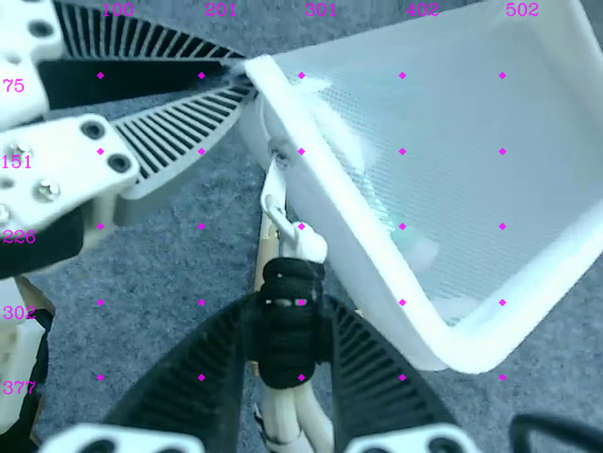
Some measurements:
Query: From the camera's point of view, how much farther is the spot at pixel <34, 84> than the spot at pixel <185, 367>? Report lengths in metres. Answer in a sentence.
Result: The difference in camera distance, the spot at pixel <34, 84> minus the spot at pixel <185, 367>, is 0.022 m.
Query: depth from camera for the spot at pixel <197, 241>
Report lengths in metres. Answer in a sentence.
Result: The spot at pixel <197, 241> has a depth from the camera of 0.236 m.
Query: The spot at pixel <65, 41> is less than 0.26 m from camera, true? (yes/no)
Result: Yes
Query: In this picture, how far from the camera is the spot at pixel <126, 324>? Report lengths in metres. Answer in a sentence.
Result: The z-distance from the camera to the spot at pixel <126, 324> is 0.227 m.
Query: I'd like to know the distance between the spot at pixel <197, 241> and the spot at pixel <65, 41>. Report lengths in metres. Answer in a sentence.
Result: A string stretched from the spot at pixel <197, 241> to the spot at pixel <65, 41> would measure 0.126 m.
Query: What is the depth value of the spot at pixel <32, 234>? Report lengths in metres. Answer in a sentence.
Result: The spot at pixel <32, 234> is at a depth of 0.094 m.
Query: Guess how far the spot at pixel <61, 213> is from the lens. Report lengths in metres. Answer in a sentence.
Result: The range from the camera to the spot at pixel <61, 213> is 0.096 m.
